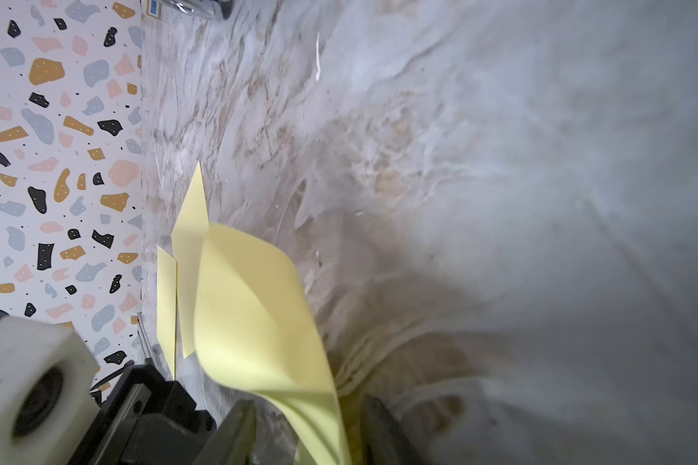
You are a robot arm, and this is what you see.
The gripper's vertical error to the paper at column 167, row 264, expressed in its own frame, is 3.9 inches down.
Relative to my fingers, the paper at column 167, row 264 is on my left.
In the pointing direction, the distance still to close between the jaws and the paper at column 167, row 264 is 10.8 inches.
